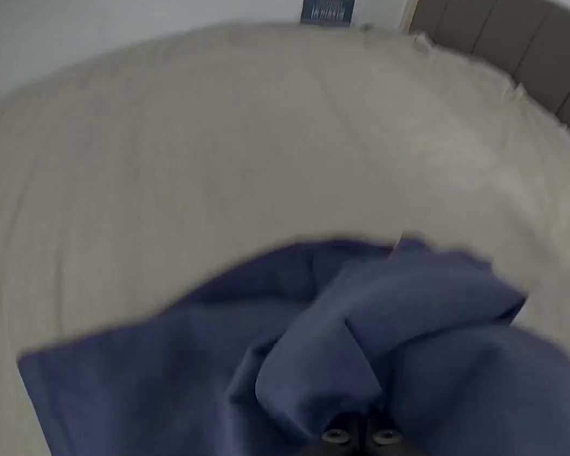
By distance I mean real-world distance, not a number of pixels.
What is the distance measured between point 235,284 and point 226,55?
0.48m

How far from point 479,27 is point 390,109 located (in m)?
0.56

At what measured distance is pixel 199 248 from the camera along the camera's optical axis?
0.750 ft

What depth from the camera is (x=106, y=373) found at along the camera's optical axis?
0.503ft

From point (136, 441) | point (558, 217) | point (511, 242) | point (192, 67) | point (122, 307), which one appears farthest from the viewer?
point (192, 67)

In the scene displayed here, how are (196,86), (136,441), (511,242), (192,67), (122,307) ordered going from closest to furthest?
1. (136,441)
2. (122,307)
3. (511,242)
4. (196,86)
5. (192,67)

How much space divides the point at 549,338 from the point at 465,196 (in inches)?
6.72

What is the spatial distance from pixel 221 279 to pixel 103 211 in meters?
0.14

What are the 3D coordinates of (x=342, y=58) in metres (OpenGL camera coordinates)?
(0.090, 0.326, -0.528)

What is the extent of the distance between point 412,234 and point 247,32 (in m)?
0.67

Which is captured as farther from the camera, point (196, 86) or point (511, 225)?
point (196, 86)

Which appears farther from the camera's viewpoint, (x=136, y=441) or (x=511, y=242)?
(x=511, y=242)

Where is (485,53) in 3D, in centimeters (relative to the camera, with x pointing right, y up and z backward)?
(47.3, 48.6, -60.7)

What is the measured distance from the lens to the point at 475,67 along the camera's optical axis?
0.59 m

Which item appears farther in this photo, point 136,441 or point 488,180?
point 488,180

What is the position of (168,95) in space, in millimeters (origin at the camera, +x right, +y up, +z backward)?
(-170, 188, -402)

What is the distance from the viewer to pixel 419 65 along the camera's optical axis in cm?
55.0

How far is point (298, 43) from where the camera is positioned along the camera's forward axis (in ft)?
1.92

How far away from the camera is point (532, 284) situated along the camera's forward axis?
0.707ft

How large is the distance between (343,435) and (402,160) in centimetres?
29.4

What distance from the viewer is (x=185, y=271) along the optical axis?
0.21 metres

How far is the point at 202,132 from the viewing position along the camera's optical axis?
0.33m

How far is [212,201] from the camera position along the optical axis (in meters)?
0.26
